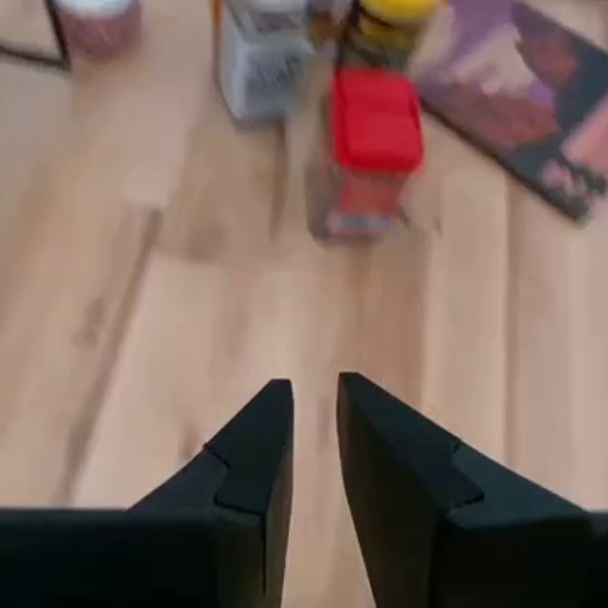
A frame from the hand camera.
<question>Which direction of camera yaw, right or left, would bring the yellow-topped jar @ x=396, y=27 closer to the middle of the image? Return JSON.</question>
<answer>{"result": "right"}</answer>
<question>Would 'it's to the right of the yellow-topped jar @ x=396, y=27' be a correct hint for locating the small white-lidded jar @ x=110, y=32 in this photo? Return JSON.</question>
<answer>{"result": "no"}</answer>
